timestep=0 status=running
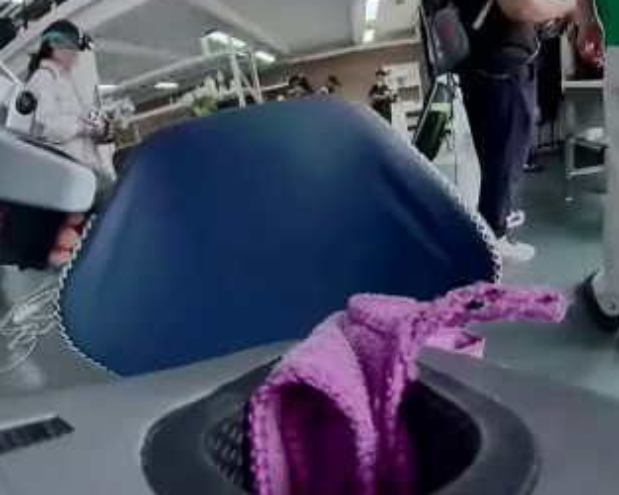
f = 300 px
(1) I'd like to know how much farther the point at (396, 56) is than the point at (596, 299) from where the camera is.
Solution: 413 cm
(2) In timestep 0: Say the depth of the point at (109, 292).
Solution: 31 cm
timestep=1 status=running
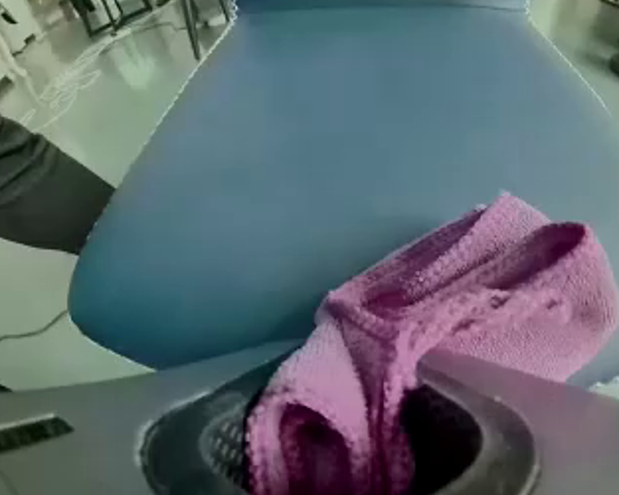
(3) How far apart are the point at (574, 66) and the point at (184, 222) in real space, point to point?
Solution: 151 cm
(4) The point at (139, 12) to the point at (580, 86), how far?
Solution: 326 cm
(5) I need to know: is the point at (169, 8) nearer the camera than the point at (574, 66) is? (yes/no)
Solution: no
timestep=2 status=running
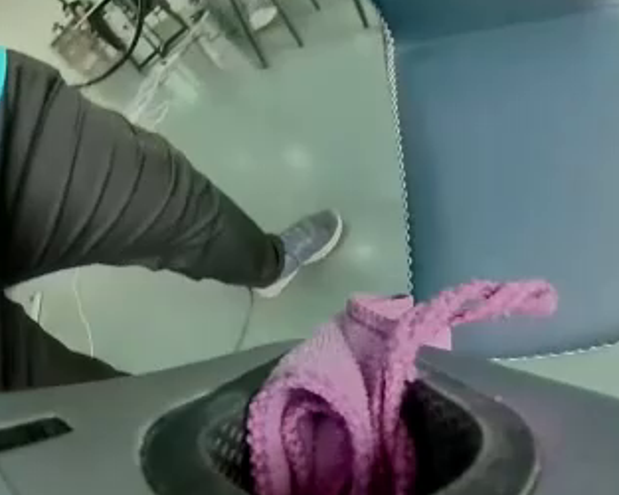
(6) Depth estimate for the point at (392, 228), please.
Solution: 72 cm
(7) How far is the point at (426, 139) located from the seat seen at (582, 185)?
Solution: 15 cm
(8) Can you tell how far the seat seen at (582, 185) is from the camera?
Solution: 19 cm
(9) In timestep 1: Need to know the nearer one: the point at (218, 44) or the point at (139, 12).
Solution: the point at (218, 44)
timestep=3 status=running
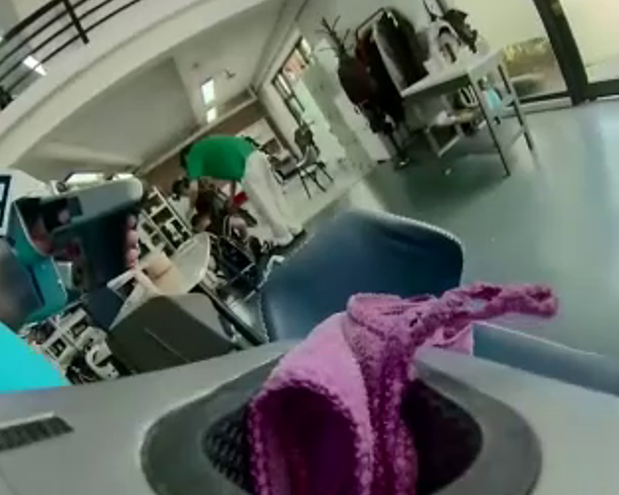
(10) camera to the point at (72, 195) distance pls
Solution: 26 cm
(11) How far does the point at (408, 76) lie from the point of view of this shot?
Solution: 244 cm
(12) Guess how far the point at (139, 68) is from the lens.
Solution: 250 cm
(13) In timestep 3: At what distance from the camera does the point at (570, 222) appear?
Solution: 114 cm
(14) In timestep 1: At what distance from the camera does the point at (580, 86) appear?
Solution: 17 cm
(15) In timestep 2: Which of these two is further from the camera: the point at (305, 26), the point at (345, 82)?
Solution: the point at (305, 26)
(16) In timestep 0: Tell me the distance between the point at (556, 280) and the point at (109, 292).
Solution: 147 cm
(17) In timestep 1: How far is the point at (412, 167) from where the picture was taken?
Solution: 17 cm
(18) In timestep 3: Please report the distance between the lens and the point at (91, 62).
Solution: 226 cm
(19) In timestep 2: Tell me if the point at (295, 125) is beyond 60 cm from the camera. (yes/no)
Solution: yes
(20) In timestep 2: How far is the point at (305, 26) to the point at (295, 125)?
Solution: 73 cm
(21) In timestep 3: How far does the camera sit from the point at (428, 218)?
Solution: 200 cm
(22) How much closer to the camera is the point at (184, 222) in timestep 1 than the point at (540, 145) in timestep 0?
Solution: 217 cm
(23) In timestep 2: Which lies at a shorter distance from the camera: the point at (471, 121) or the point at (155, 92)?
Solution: the point at (471, 121)
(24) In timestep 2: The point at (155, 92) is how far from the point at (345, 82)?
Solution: 164 cm
